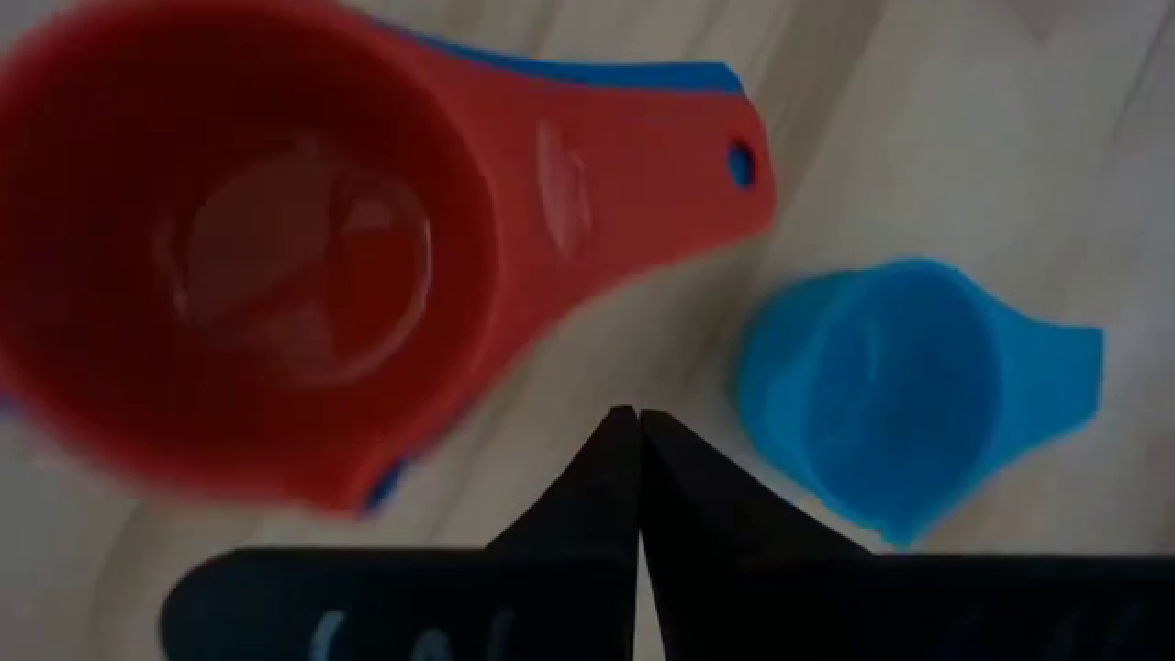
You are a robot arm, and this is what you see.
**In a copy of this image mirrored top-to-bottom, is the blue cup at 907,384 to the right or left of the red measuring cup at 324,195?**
right

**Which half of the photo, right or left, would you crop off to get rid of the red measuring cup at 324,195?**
left

